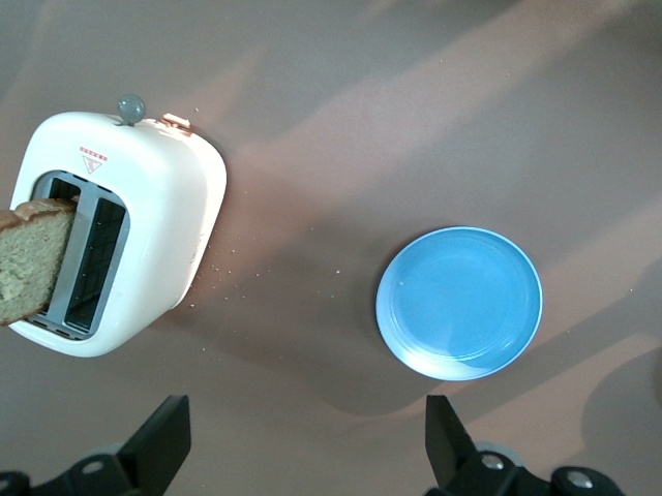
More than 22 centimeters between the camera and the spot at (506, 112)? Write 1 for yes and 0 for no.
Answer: 1
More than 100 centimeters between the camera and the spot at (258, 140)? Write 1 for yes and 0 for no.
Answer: 0
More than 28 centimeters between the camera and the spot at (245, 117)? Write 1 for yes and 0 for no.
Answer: 1
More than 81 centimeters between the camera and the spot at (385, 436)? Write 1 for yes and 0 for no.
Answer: 0
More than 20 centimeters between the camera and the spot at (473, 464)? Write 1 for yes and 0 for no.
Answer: 0
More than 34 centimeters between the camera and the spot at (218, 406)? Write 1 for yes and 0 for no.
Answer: 1
